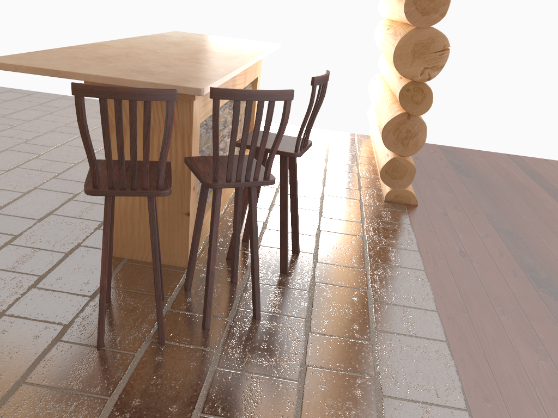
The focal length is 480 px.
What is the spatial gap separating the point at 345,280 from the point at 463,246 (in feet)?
4.19

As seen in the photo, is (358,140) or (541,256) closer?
(541,256)

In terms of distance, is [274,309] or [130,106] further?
[274,309]

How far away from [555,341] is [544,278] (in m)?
0.83

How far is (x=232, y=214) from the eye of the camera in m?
4.09

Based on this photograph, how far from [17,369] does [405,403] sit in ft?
6.00

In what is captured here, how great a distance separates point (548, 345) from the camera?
2853 millimetres

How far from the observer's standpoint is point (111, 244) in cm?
259

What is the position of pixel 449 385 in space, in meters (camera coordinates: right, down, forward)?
(0.86, 0.90, 2.45)

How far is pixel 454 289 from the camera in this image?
333 cm

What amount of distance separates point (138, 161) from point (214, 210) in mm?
474

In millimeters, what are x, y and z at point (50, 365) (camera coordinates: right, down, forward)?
(-1083, 744, 2295)

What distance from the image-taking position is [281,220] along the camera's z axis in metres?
3.19

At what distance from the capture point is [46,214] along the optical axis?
3.72 meters

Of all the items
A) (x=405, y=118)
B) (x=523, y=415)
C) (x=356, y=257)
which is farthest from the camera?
(x=405, y=118)

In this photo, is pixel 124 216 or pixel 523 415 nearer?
pixel 523 415

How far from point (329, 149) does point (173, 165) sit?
3.55 m

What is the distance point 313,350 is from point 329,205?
6.84 ft

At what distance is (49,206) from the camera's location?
3.86 metres

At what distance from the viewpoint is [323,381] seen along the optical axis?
94.0 inches

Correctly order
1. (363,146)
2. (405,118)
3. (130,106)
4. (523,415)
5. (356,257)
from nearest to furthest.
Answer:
(130,106)
(523,415)
(356,257)
(405,118)
(363,146)

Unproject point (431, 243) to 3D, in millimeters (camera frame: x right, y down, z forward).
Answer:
(1255, 284, 3969)

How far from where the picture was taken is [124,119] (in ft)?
9.44
